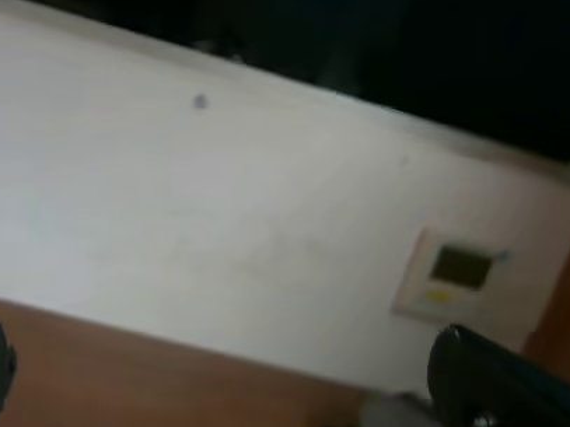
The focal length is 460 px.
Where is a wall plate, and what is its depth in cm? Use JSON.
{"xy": [461, 272], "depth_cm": 64.9}
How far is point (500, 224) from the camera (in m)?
0.636
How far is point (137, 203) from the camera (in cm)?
60.7
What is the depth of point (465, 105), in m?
0.576
